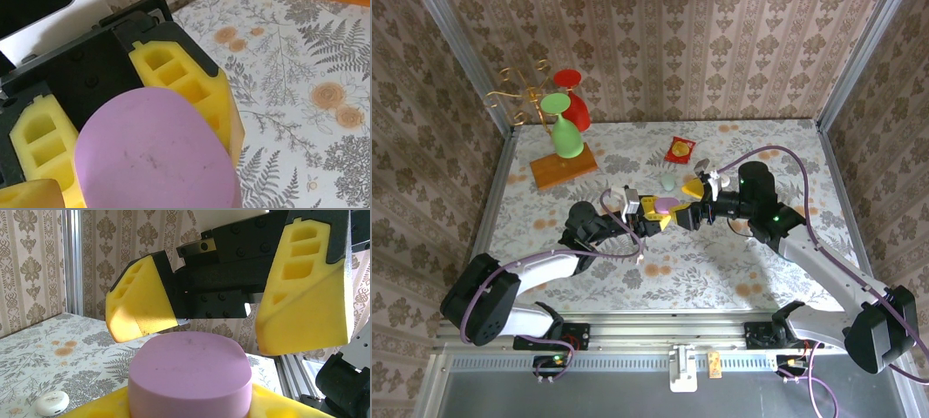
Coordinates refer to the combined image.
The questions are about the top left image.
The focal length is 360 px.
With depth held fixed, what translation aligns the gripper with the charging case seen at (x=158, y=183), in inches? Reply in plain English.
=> The alignment correction needed for the charging case seen at (x=158, y=183) in the end effector's frame is 0.7 in to the left and 0.1 in up.
